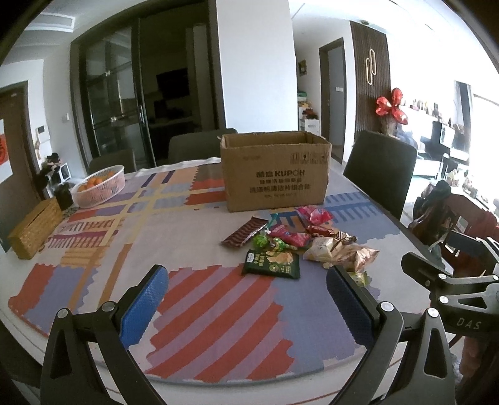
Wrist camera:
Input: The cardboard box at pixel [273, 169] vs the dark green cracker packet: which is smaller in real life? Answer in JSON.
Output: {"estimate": "dark green cracker packet"}
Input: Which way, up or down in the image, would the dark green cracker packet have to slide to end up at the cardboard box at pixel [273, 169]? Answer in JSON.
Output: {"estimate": "up"}
